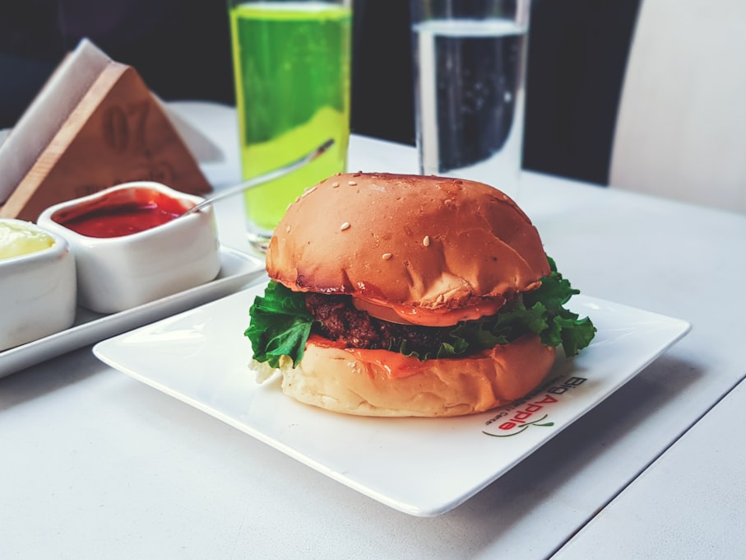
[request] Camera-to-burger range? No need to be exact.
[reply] 0.48 m
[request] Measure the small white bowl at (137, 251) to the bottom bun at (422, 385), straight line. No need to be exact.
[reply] 0.17 m
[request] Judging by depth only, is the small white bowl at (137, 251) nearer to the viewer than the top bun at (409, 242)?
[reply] no
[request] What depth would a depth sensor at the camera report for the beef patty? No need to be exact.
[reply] 0.50 m
